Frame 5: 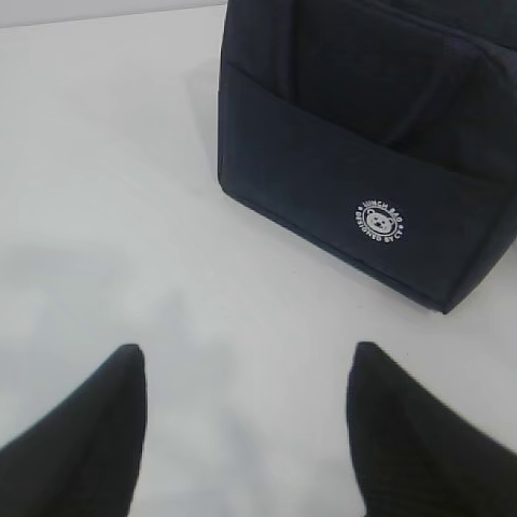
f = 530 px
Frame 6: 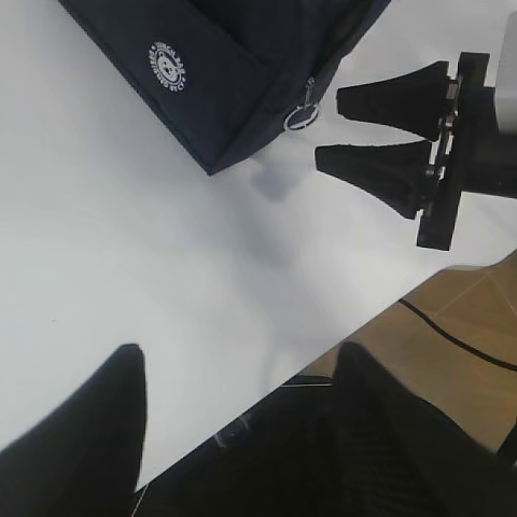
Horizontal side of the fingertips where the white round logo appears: left
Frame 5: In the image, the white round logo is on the right.
